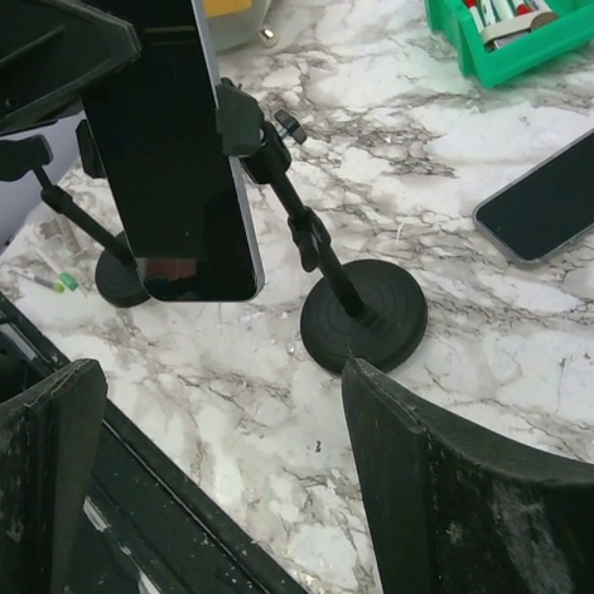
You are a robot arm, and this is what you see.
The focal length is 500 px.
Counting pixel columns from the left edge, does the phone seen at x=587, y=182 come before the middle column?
No.
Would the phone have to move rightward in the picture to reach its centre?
No.
